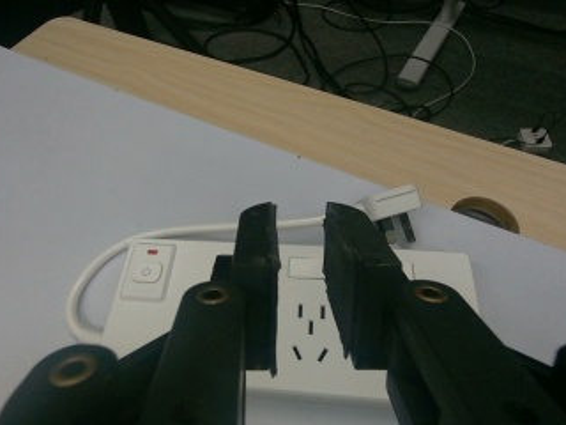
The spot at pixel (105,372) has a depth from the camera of 5.7cm.
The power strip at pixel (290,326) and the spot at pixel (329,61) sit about 135.6cm from each other.
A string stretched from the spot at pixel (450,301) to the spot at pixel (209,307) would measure 4.3cm.
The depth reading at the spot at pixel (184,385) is 5.2cm.
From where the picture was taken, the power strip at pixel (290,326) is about 21.5cm away.
